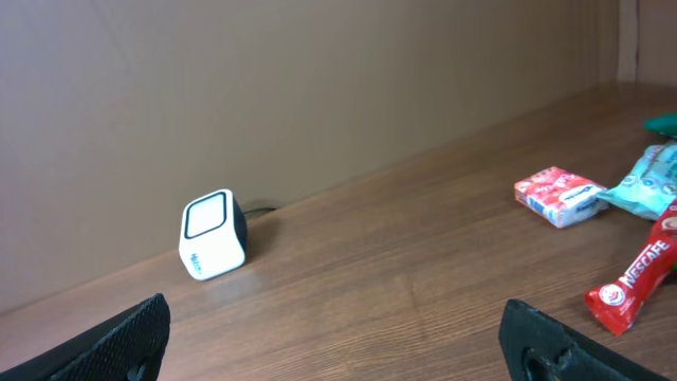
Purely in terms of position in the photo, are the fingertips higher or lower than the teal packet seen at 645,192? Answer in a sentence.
The fingertips are lower in the photo.
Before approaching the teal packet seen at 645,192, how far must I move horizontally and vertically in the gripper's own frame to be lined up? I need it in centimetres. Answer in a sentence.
To center the teal packet seen at 645,192 on the tool axis, the gripper moves 27.1 cm right and 5.4 cm down.
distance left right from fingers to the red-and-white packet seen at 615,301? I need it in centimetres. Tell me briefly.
Roughly 20.2 cm right for the red-and-white packet seen at 615,301.
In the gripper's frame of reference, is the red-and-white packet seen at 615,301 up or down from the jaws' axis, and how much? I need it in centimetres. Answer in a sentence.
The gripper's vertical error to the red-and-white packet seen at 615,301, expressed in its own frame, is 10.4 cm down.
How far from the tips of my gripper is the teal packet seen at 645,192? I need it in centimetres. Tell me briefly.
Around 34.1 cm to the teal packet seen at 645,192.
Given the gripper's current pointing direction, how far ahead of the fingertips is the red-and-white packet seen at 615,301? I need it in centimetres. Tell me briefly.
12.0 cm along the approach axis.
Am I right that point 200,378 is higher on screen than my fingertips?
No.
